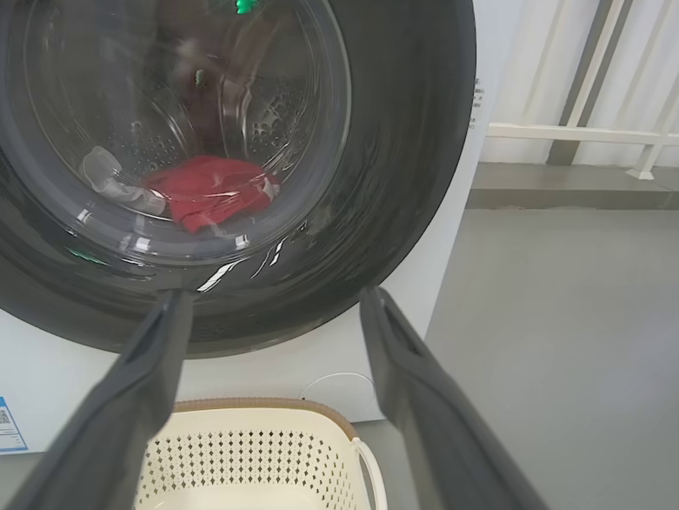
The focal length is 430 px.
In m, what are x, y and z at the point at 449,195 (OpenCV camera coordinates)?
(0.111, -0.060, 0.442)

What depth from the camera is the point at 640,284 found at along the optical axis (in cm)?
117.9

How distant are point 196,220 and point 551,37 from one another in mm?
1324

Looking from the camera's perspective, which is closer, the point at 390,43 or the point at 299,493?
the point at 390,43

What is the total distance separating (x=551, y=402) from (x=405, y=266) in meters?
0.486

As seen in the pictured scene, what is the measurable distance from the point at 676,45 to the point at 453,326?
4.056ft

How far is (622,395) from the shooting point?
0.822 m

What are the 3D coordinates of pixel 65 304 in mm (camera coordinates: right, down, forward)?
(-260, 47, 373)

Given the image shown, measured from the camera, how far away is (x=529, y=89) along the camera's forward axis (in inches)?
55.15

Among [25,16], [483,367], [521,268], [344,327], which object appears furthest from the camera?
[521,268]

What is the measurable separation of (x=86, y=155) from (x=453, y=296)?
80.4 cm

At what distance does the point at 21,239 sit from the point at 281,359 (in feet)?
1.040

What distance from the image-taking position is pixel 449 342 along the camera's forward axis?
2.785 feet

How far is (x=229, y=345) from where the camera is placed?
1.418ft

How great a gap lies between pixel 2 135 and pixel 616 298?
4.133 feet

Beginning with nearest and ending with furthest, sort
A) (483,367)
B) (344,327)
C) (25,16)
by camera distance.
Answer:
1. (25,16)
2. (344,327)
3. (483,367)

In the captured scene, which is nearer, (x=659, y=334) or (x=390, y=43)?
(x=390, y=43)

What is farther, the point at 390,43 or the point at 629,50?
the point at 629,50

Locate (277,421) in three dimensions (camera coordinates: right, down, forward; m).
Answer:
(-0.076, 0.206, 0.515)

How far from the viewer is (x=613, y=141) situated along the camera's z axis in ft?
4.936

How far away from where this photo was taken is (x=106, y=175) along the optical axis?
0.395 meters

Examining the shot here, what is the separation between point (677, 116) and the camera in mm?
1511

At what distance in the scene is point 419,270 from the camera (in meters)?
0.477
